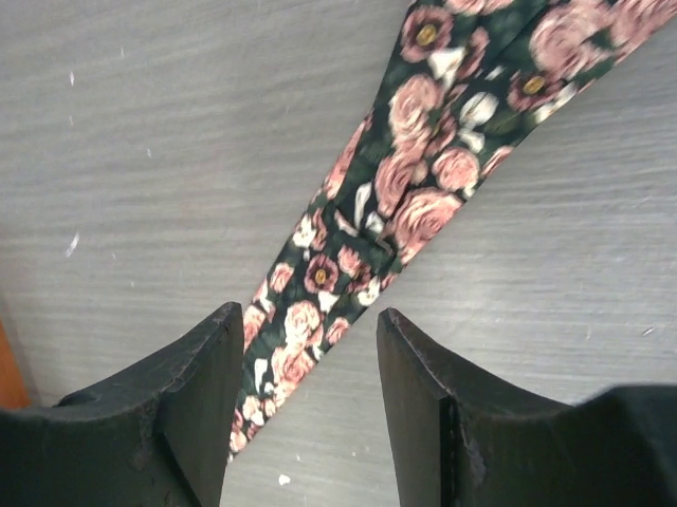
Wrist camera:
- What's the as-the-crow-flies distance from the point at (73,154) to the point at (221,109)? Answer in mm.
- Best guess: 131 mm.
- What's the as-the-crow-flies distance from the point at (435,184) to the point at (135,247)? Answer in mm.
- Best guess: 216 mm.
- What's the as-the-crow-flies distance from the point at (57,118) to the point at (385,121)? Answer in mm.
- Best guess: 239 mm.
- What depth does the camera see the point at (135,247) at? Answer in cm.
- Roughly 32.3 cm.
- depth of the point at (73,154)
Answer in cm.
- 31.9 cm.
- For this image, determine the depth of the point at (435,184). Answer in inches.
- Its depth is about 9.2 in.
